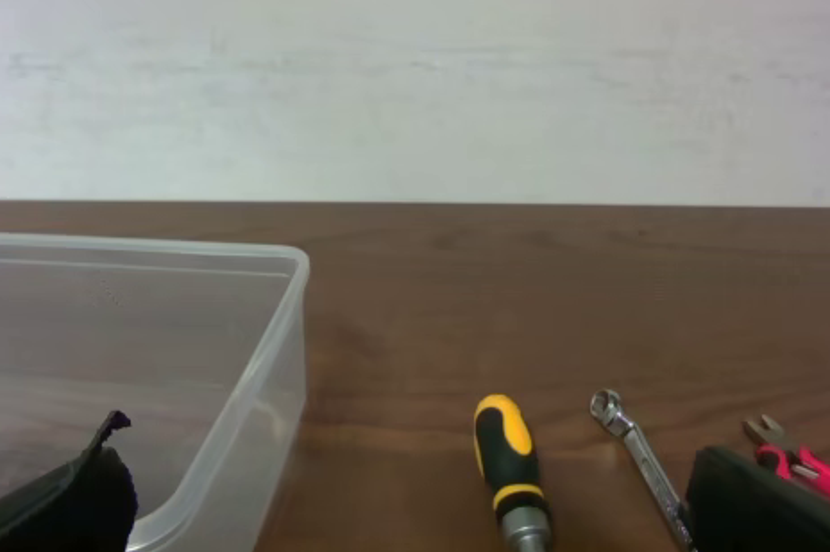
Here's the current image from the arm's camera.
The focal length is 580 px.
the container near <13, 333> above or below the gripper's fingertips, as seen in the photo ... Above
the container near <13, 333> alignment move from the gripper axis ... Left by 0.22 m; down by 0.09 m
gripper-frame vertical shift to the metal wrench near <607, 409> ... Down by 0.14 m
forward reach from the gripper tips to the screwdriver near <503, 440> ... 0.16 m
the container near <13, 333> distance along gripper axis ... 0.21 m
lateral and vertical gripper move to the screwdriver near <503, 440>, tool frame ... Right by 0.05 m; down by 0.12 m
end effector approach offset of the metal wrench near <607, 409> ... 0.21 m
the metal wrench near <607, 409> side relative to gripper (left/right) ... Right
